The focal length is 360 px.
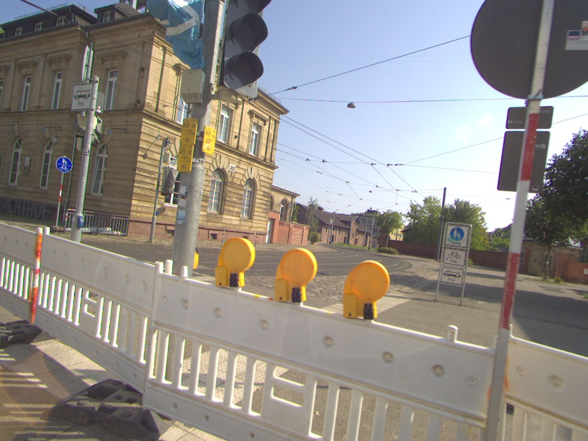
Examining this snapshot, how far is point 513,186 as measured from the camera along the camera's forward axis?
385 cm

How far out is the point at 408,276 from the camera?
17.4 meters

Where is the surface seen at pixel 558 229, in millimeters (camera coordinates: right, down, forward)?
(19838, 633, 26711)

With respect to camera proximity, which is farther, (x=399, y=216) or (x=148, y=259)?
(x=399, y=216)

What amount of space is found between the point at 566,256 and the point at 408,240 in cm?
2670

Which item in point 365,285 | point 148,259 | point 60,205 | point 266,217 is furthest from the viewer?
point 266,217

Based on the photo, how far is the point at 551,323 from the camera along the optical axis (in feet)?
29.3

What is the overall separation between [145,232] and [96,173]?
4629 millimetres

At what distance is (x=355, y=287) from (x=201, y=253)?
28.3ft

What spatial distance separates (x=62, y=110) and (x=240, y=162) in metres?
10.2

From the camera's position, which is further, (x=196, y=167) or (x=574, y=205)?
(x=574, y=205)

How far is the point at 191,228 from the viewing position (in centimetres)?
283

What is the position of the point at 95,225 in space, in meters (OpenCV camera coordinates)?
(-10.14, 0.26, 18.76)

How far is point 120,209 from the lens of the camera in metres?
18.2

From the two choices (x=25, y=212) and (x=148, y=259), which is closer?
(x=148, y=259)

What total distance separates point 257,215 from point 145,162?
10248 millimetres

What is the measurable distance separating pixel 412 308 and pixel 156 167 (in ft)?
49.5

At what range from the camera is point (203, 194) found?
285 cm

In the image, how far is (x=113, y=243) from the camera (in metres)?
14.4

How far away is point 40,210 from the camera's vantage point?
19787mm

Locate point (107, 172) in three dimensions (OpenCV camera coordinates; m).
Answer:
(-9.54, -2.37, 18.90)

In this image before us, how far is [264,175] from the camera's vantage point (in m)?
27.3

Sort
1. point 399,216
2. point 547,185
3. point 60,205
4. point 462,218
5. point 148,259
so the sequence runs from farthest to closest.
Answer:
1. point 399,216
2. point 462,218
3. point 60,205
4. point 148,259
5. point 547,185
